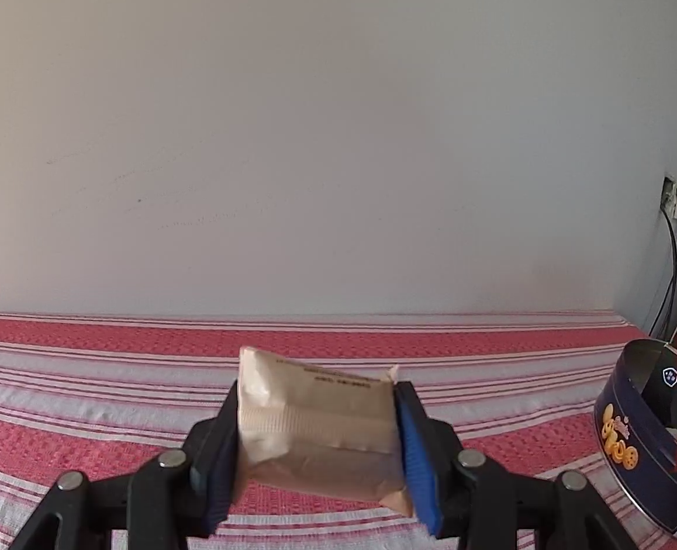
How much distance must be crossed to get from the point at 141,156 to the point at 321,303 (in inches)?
10.82

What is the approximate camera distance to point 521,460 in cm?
24.2

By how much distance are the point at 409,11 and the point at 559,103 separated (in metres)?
0.252

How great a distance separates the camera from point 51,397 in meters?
0.236

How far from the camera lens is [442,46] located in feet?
1.144

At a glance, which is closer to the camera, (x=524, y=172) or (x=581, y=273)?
(x=524, y=172)

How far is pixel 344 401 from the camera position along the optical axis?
10.3 cm

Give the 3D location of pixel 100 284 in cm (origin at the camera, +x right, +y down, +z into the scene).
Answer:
(-29.2, 0.8, 37.2)

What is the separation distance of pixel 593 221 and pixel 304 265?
48.6 centimetres

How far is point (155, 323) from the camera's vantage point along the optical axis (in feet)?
1.257

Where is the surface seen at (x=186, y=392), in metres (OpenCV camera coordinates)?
(-0.134, 0.102, 0.284)

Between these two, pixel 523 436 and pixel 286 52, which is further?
pixel 286 52

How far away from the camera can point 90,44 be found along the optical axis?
0.868ft

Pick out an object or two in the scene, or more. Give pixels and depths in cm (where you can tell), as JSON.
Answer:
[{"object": "red-and-white striped cloth", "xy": [40, 403], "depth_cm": 22.6}, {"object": "beige packet", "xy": [318, 426], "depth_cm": 9.5}, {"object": "tin", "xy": [631, 444]}]

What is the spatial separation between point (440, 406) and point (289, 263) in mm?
230

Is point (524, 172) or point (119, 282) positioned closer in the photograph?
point (119, 282)

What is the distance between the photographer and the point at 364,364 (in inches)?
14.00

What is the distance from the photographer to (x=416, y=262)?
17.71 inches
